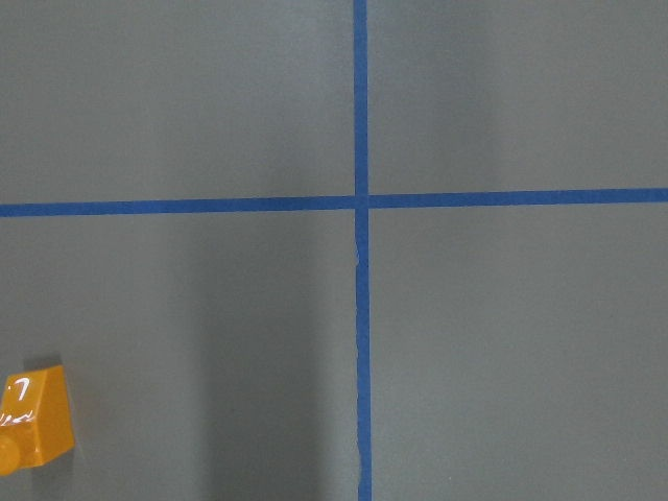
Question: Could you estimate how far the spot at x=546, y=483 is from the camera?
Answer: 34.3 cm.

Question: Report the depth value at the spot at x=479, y=117.
Answer: 35.1 cm.

Question: Work out how far the spot at x=111, y=171 is from the camera's viewpoint.
Answer: 37.0 cm.

Question: distance from camera to the spot at x=310, y=420?
Answer: 35.6 cm.

Question: Depth estimate for the spot at x=553, y=224, please.
Answer: 34.6 cm.

Question: how far away is the spot at x=26, y=71 from the camera in this shot
Answer: 37.6 cm.

Question: How far does the spot at x=279, y=142 lie from the point of view of this shot?
Answer: 36.1 cm.

